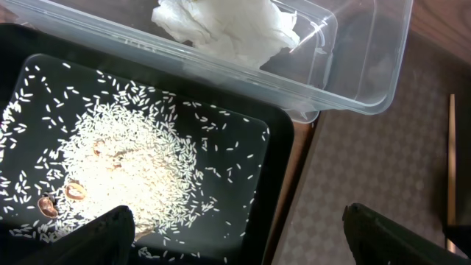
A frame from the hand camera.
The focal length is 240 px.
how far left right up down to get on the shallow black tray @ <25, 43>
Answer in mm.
183 mm to the left; 52 mm up

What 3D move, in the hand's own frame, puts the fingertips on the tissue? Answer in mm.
3 mm to the right; 60 mm up; 185 mm forward

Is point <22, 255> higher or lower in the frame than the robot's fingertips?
lower

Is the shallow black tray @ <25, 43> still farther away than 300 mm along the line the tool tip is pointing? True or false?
false

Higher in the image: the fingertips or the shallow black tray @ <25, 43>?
the shallow black tray @ <25, 43>

